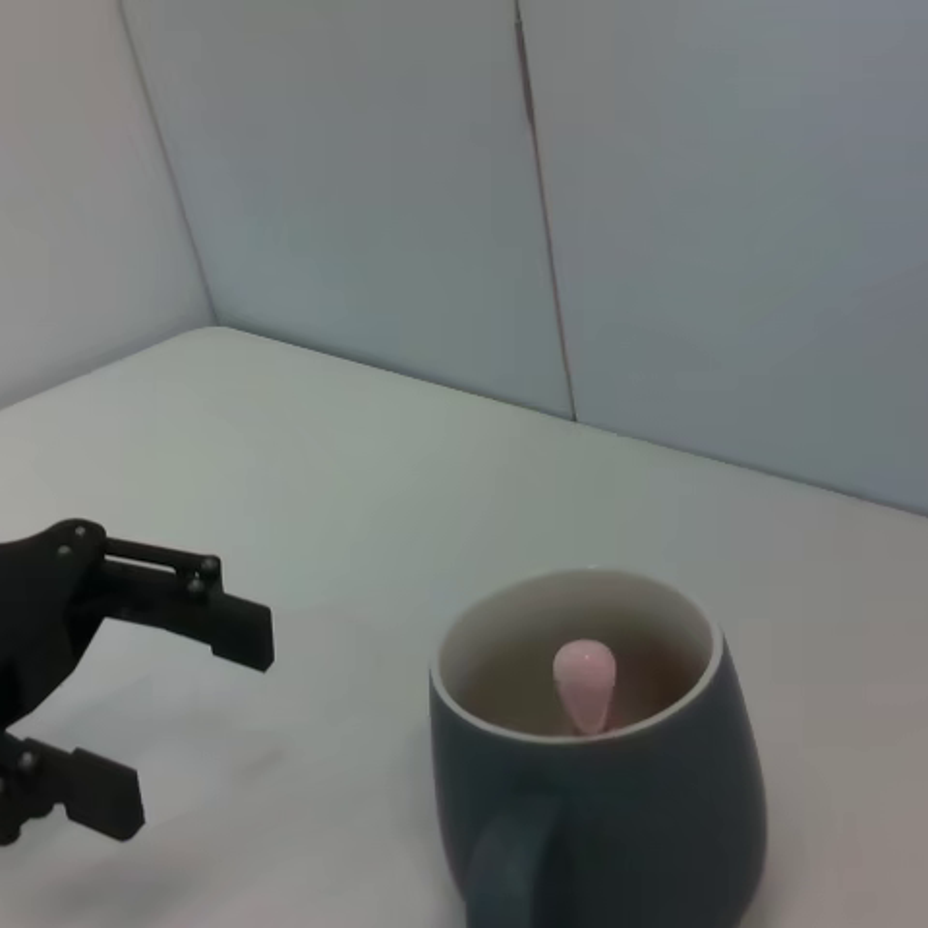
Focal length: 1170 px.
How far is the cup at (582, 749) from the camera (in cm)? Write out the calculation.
True span ≈ 9.0 cm
Edges: (434, 749), (754, 749)
Span in pixels = 754 - 434 = 320 px
Distance = focal length × true span / span in pixels = 1170 × 9.0 / 320 = 32.9 cm
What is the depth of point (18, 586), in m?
0.346
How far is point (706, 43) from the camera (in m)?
0.483
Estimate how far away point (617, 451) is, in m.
0.610
